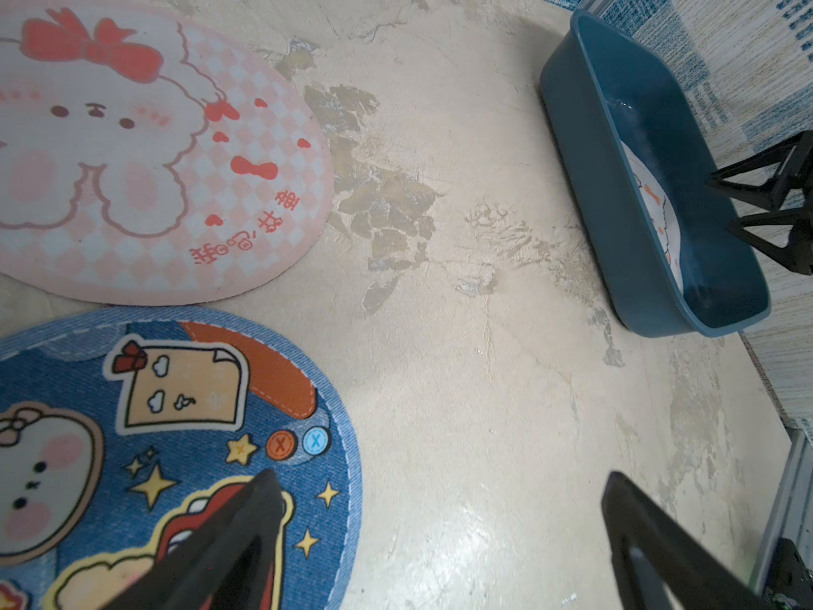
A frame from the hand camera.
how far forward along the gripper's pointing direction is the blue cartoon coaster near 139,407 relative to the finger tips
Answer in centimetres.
4.9 cm
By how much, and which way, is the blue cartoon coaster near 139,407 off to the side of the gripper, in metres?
Left 0.134 m
